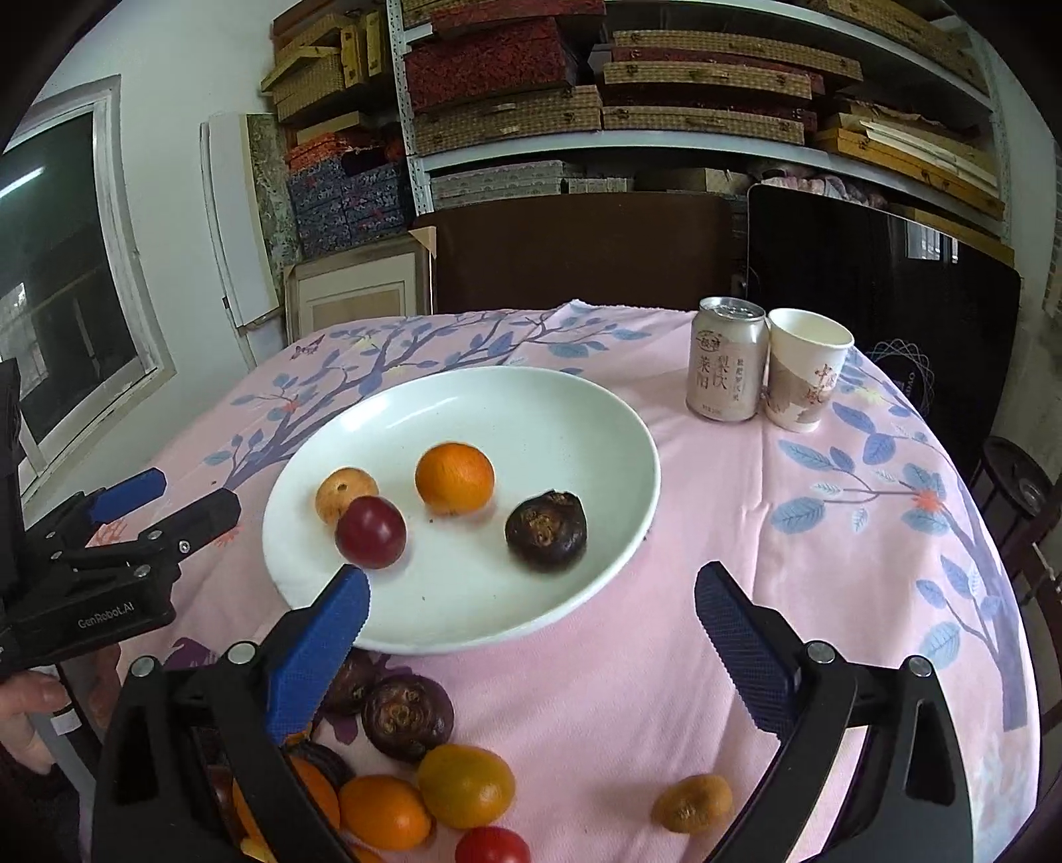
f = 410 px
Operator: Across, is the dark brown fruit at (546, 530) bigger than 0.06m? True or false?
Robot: false
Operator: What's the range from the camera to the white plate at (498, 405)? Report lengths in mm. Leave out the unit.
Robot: 332
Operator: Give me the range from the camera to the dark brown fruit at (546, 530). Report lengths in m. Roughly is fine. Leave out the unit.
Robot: 0.20
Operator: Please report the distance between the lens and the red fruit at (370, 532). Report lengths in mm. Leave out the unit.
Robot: 200
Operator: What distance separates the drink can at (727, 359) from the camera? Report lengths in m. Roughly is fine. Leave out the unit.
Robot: 0.27
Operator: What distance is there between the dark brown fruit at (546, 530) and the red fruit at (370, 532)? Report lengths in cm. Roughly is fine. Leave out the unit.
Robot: 9
